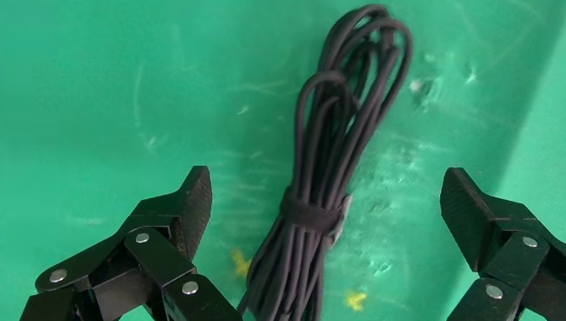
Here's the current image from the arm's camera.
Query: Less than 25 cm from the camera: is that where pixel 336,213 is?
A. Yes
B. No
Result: A. Yes
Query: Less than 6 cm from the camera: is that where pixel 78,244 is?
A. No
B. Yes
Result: A. No
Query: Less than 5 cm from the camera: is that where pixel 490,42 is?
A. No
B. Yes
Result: A. No
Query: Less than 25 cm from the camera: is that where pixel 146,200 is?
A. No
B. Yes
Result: B. Yes
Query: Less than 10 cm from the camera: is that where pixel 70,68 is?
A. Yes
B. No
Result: B. No
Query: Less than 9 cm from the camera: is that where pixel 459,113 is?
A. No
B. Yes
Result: A. No
